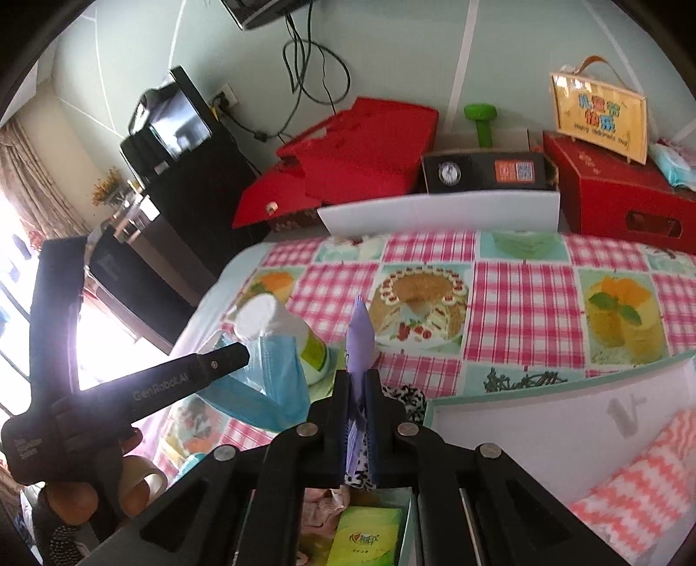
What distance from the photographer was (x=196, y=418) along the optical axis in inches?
12.04

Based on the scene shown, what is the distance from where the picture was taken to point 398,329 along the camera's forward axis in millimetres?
281

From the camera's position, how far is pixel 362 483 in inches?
6.31

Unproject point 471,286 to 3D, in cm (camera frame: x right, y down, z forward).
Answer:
(12.9, -2.3, 27.1)

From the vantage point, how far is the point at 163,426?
0.318 meters

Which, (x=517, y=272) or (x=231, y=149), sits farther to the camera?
(x=231, y=149)

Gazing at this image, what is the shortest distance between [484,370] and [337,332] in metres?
0.170

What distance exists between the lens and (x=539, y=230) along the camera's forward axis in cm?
30.2

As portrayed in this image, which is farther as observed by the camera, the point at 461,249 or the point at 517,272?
the point at 461,249

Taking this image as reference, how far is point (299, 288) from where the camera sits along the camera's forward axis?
0.389 m

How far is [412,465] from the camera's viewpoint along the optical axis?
67 mm

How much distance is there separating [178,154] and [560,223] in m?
0.921

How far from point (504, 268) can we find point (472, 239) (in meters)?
0.065

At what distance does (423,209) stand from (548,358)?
0.897 feet

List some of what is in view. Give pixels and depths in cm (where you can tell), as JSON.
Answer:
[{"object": "white box", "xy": [543, 417], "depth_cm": 16.1}, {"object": "leopard-print cloth", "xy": [408, 398]}, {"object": "green dumbbell", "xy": [480, 119], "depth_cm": 40.3}, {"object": "black box", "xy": [483, 172], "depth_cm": 29.9}, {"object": "green tissue pack", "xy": [368, 539]}, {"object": "pink-and-white zigzag cloth", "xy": [643, 483]}]

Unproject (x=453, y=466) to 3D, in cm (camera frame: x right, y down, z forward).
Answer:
(2.7, 4.3, 5.9)

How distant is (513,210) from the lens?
30.4 cm

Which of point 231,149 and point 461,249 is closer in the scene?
point 461,249
